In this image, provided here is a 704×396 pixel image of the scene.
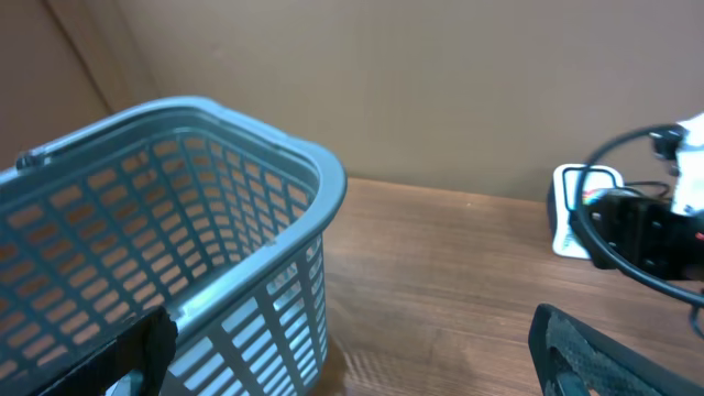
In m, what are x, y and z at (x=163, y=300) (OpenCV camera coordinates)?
(-0.255, 0.137, 0.477)

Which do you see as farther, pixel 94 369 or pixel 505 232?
pixel 505 232

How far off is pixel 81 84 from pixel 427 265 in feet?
2.167

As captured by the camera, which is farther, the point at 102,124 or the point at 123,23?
the point at 123,23

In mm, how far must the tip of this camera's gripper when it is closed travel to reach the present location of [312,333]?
256

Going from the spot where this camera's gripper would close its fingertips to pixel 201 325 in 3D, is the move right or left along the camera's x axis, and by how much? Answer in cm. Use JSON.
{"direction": "left", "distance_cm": 7.5}

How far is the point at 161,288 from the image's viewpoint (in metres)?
0.469

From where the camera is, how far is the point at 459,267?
0.528 meters

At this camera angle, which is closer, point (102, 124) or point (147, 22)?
point (102, 124)

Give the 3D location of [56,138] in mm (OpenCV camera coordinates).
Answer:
(-498, -102, 594)

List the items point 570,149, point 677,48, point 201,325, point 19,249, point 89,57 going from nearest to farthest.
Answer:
1. point 201,325
2. point 19,249
3. point 677,48
4. point 570,149
5. point 89,57

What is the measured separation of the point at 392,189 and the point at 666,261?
17.66 inches

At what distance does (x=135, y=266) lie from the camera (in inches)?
17.17

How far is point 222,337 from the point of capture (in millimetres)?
226

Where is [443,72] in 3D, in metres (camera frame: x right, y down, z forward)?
(0.140, -0.194, 0.545)

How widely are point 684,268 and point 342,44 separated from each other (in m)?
0.498

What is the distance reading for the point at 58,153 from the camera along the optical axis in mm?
343

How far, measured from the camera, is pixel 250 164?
1.177ft

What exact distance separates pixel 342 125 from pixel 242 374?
48.4cm

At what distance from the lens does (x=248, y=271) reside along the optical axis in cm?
19.9

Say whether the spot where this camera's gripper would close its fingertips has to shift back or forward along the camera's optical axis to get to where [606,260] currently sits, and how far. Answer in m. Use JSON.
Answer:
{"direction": "forward", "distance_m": 0.203}

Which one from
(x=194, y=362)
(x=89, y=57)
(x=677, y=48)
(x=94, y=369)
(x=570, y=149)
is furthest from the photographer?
(x=89, y=57)

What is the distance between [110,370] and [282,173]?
0.255m

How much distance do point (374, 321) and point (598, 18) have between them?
482 millimetres

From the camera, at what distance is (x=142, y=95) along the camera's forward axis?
714 mm

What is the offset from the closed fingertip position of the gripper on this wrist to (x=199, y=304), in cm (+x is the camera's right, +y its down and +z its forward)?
(-7.8, 2.1, 8.9)

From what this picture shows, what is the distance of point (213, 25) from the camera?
2.006 feet
